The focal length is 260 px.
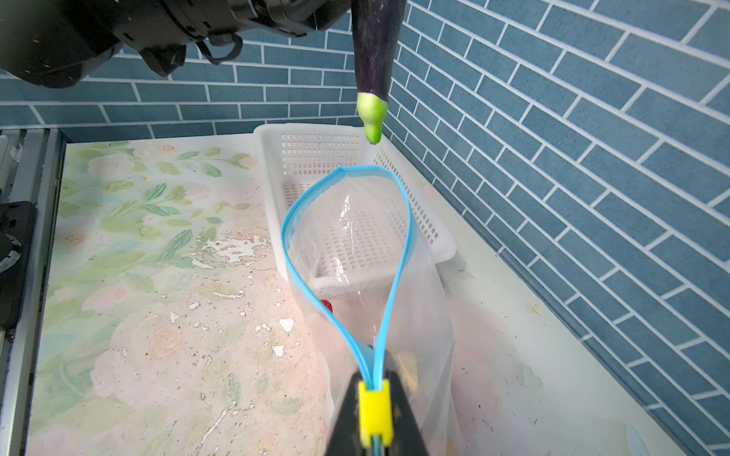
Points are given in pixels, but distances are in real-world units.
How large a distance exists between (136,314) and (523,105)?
0.69m

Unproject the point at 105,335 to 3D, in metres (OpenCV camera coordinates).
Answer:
(-0.313, 0.106, 0.302)

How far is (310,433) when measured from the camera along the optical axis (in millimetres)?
290

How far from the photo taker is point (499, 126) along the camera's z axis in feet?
1.74

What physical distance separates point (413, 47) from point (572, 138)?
0.44m

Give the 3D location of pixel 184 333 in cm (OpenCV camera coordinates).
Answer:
(-23.5, 11.1, 32.3)

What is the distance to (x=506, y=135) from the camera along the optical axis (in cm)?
52.0

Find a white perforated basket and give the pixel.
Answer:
(273,158)

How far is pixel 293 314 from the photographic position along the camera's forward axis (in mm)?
372

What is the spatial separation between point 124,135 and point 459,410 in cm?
79.6

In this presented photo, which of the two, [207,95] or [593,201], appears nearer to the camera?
[593,201]

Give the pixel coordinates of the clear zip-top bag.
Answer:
[371, 252]

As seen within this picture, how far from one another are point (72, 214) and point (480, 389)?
2.142ft

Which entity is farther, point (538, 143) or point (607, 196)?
point (538, 143)

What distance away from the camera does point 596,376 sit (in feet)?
1.42

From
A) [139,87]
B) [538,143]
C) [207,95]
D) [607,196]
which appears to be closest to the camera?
[607,196]

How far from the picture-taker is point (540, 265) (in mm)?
525

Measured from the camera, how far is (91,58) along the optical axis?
16.2 cm

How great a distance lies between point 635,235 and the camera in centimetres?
39.9
